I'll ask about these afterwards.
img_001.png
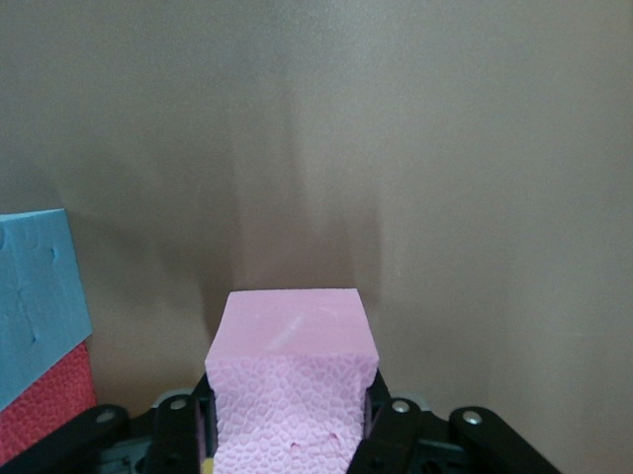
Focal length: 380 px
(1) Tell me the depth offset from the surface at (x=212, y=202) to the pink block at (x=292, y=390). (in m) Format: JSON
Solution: {"estimate_m": -0.043}
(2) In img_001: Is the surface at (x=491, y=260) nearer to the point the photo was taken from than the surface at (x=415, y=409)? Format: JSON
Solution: {"estimate": false}
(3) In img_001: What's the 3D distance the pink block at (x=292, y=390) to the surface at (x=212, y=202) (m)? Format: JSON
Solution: {"estimate_m": 0.088}
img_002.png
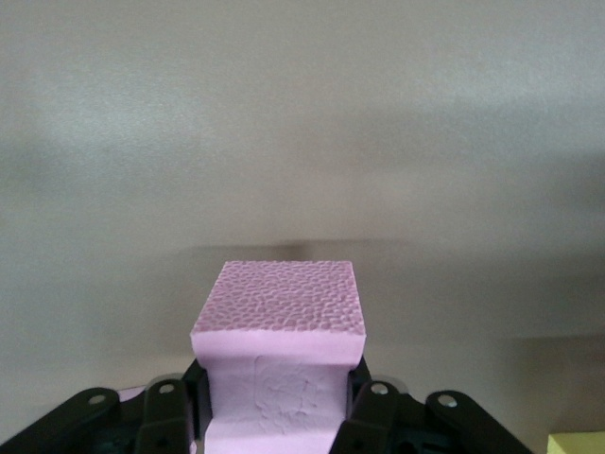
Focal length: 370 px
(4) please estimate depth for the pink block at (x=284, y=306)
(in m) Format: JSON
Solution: {"estimate_m": 0.137}
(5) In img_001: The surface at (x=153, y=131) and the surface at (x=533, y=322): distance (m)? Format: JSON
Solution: {"estimate_m": 0.202}
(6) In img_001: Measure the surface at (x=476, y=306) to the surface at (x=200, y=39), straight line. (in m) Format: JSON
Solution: {"estimate_m": 0.174}
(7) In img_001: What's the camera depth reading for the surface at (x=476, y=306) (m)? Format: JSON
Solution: {"estimate_m": 0.189}
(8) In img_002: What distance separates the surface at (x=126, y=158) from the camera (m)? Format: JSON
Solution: {"estimate_m": 0.211}
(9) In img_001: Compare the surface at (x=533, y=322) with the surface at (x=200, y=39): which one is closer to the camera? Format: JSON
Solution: {"estimate": "surface at (x=200, y=39)"}
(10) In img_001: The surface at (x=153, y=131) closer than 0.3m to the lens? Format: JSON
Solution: {"estimate": true}
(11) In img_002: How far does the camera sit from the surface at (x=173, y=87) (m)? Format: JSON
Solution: {"estimate_m": 0.201}
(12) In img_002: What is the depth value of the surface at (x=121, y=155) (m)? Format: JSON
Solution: {"estimate_m": 0.211}
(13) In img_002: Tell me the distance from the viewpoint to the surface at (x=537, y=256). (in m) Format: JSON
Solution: {"estimate_m": 0.222}
